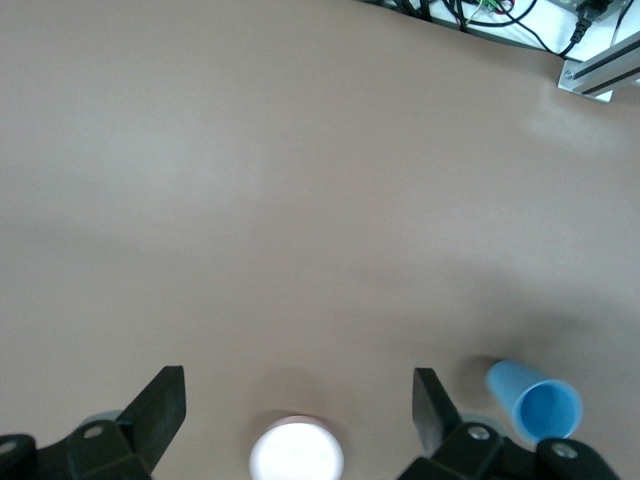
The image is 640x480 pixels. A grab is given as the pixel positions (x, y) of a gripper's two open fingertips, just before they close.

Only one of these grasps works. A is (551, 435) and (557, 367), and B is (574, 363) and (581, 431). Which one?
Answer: A

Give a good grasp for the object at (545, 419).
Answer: [[544, 434], [545, 369]]

